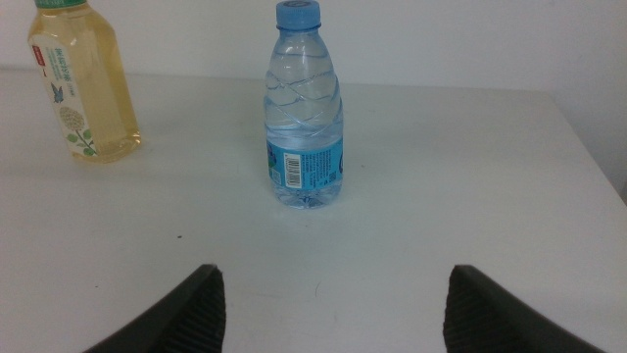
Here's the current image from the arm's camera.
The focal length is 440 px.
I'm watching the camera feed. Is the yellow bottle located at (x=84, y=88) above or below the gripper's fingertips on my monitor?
Above.
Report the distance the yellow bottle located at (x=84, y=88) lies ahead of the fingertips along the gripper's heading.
0.316 m.
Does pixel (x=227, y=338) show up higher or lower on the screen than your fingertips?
Lower.
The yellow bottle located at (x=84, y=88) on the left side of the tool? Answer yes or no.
Yes.
